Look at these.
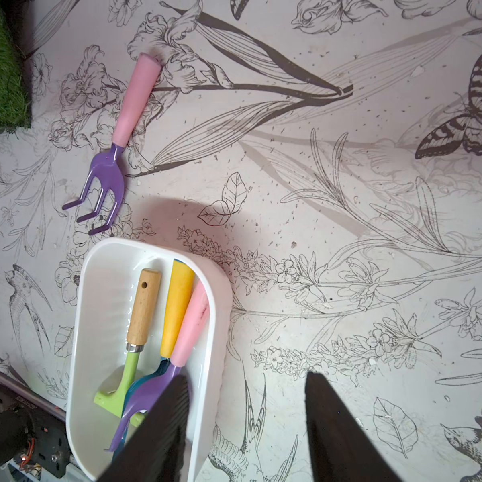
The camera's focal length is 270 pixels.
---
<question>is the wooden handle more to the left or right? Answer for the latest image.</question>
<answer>Left</answer>
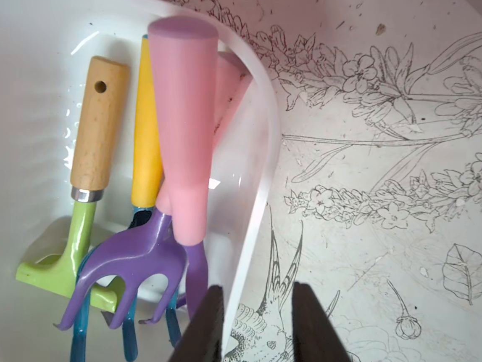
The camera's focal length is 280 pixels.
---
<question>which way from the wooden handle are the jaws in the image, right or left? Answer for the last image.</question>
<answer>Right</answer>
